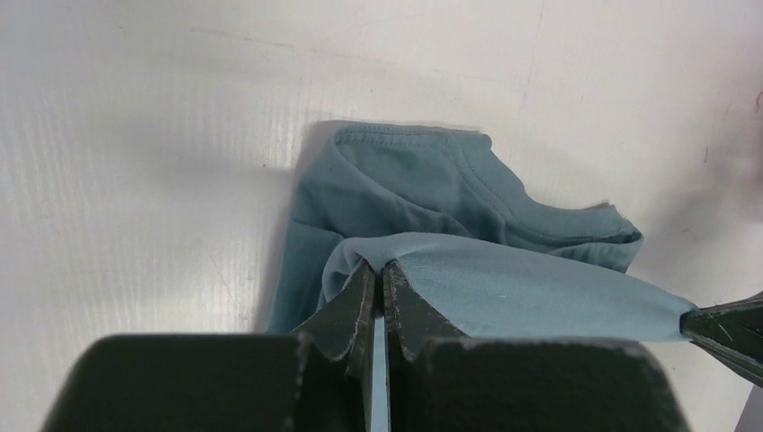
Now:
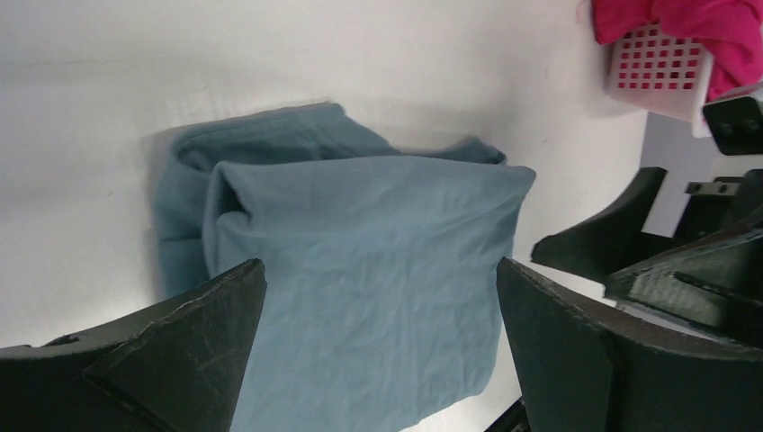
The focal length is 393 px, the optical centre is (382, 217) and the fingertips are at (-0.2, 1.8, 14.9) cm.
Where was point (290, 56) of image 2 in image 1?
[455, 80]
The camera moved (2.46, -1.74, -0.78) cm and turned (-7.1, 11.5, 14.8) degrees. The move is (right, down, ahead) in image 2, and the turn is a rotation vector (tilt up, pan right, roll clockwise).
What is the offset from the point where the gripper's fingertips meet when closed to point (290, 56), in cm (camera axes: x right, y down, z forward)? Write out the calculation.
Same point in image 1: (455, 80)
Lens distortion: small
With the camera's turn undone = (455, 80) rotated by (7.1, -11.5, -14.8) degrees = (332, 20)
Shift in x = 332 - 290 = 42 px
Pixels from centre = 332 - 382 = -50 px
Depth = (focal length * move right - pixels from centre * move ahead) / shift = (393 * 2.46 - (-50) * (-0.78)) / 42 = (966.78 - 39) / 42 = 927.78 / 42 = 22.1 cm
Right of the camera = (x - centre x) * depth / focal length = (290 - 382) * 22.1 / 393 = -5.2 cm
Down from the camera = (y - centre y) * depth / focal length = (56 - 217) * 22.1 / 393 = -9.1 cm
From the fingertips = (right, down, depth) - fingertips = (-5.2, -9.1, 22.1) - (-0.2, 1.8, 14.9) = (-5.0, -10.9, 7.2) cm
Between the fingers? no
